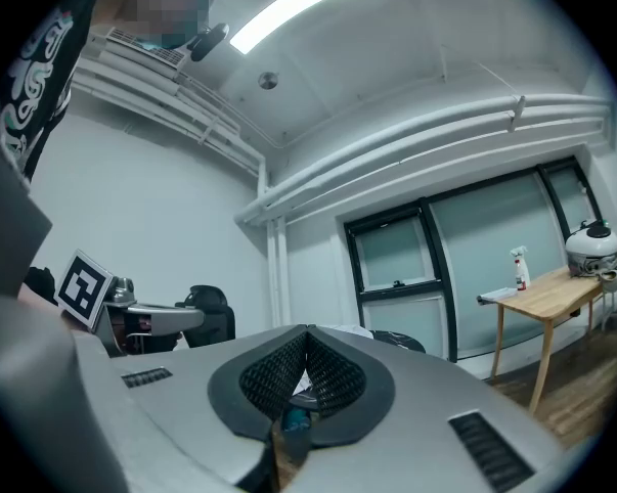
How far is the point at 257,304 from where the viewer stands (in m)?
1.736

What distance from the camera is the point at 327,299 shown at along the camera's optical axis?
58.82 inches

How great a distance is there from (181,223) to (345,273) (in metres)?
1.657

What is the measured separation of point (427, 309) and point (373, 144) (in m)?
1.515

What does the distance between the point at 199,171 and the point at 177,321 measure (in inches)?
78.04

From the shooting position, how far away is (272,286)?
1.631m

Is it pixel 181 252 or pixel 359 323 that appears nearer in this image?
pixel 181 252

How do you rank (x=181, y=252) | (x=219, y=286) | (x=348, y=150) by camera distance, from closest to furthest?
(x=348, y=150) < (x=181, y=252) < (x=219, y=286)

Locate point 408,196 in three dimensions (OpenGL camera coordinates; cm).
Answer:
(96.2, 47.6, -129.6)

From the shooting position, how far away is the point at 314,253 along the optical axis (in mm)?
1669

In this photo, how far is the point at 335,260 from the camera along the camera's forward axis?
150.5cm

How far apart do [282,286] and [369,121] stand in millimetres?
2089

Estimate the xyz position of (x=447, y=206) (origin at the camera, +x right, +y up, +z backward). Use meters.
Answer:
(1.385, 0.402, -1.208)

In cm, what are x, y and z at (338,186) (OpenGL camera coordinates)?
(27.3, 55.2, -135.8)

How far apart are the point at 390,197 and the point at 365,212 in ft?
1.000

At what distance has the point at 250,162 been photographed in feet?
5.776

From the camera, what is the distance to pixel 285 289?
5.197ft

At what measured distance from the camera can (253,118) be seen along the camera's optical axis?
1.622 metres

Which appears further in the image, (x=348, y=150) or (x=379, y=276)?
(x=379, y=276)

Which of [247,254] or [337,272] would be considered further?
[247,254]

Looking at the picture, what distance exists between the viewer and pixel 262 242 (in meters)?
2.065

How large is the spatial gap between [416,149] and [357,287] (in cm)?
139.6

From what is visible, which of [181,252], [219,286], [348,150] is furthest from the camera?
[219,286]
